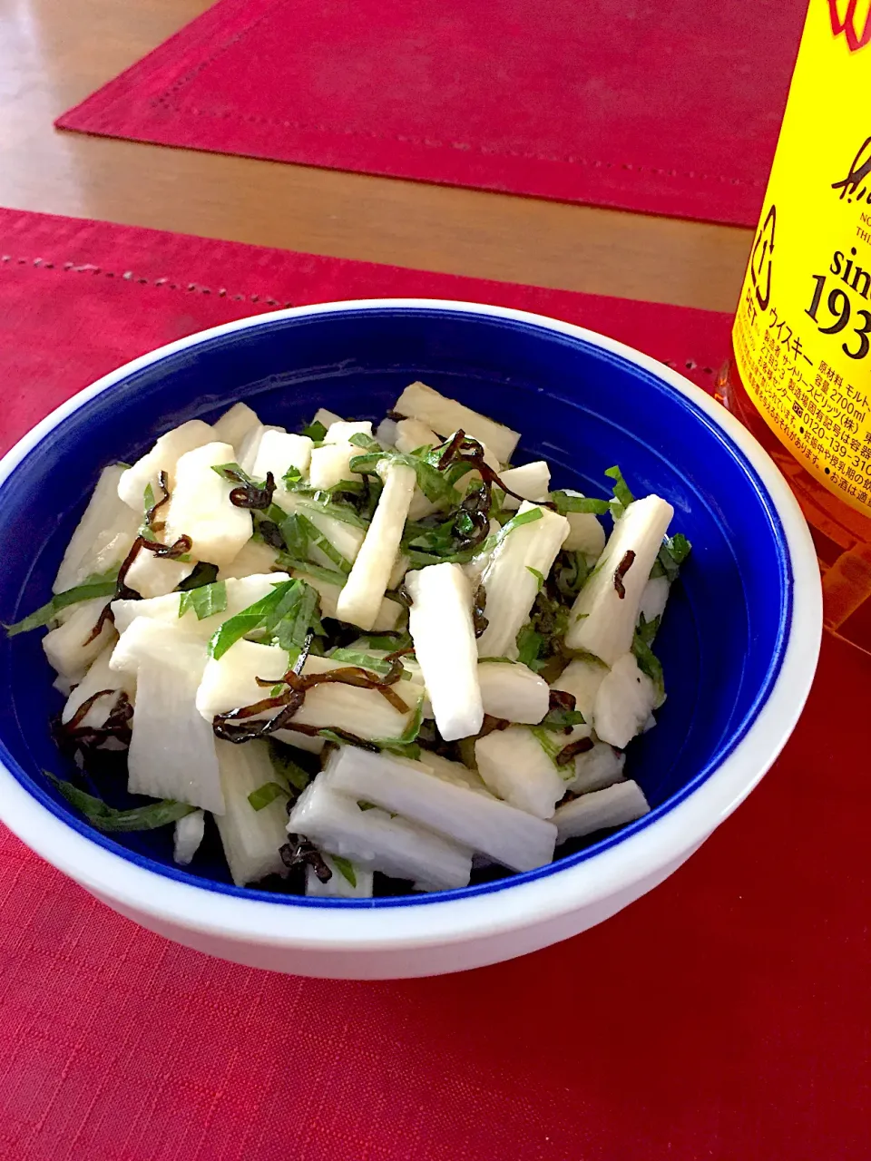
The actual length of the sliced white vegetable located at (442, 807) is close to 4.3 cm.
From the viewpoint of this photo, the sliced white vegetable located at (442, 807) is 23.5 cm away.
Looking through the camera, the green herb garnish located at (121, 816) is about 24.5 cm away.
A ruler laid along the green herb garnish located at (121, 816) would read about 2.8 cm.
